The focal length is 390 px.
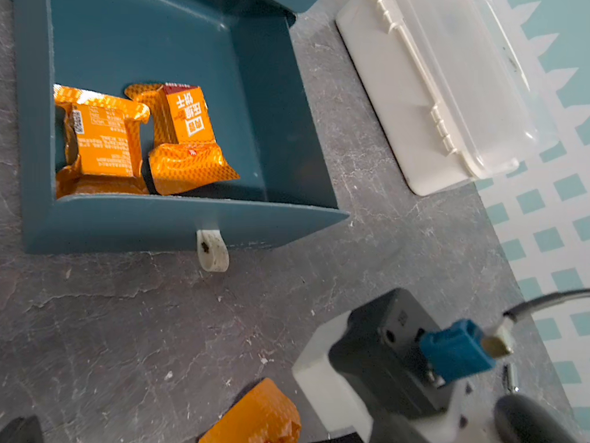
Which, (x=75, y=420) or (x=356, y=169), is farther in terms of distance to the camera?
(x=356, y=169)

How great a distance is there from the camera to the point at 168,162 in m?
0.235

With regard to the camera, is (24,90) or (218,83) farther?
(218,83)

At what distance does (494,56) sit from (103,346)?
45.5 centimetres

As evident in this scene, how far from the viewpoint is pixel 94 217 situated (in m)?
0.150

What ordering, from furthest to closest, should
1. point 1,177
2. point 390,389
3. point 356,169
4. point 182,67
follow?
point 356,169, point 182,67, point 1,177, point 390,389

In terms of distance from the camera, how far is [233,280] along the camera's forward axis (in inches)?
10.37

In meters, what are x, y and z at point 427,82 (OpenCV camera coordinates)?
(0.138, -0.144, 0.481)

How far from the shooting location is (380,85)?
0.520m

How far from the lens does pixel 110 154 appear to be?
20.1 cm

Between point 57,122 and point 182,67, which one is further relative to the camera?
point 182,67

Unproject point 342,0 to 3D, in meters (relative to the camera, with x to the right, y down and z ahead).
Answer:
(0.061, -0.296, 0.595)

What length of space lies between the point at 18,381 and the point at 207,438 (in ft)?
0.335

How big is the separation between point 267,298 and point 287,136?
114 mm

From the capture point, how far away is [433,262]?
48.9 centimetres

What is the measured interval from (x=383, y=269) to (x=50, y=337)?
312 mm

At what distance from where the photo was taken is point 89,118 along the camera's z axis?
0.650 feet

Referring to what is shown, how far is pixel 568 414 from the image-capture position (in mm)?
621

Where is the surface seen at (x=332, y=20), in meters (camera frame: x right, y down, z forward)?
(0.043, -0.249, 0.545)

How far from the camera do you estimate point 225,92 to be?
321 millimetres

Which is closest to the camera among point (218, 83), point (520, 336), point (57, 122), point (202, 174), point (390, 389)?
point (390, 389)

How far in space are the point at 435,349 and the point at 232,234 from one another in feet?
0.423

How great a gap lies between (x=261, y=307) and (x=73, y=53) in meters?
0.201
